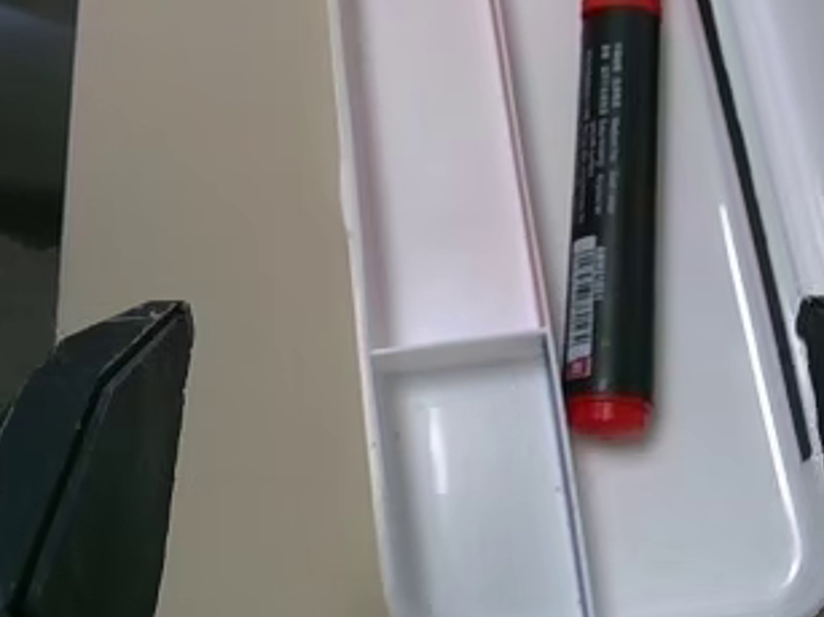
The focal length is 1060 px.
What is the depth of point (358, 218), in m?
0.232
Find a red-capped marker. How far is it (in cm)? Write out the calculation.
Position in the image: (615, 173)
Edges: (576, 168), (656, 171)
Apparent size = √((656 - 576)² + (171 - 168)²) = 80 px
True size ≈ 1.7 cm
Distance from the camera = focal length · true size / apparent size = 1060 · 1.7 / 80 = 22.5 cm
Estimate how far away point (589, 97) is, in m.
0.231
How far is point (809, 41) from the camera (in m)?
0.220
